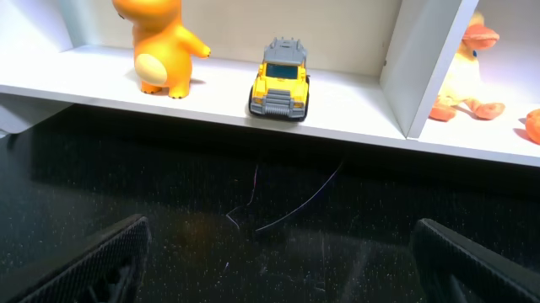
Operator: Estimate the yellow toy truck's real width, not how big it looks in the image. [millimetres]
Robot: 53 mm
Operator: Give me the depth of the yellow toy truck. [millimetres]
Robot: 271 mm
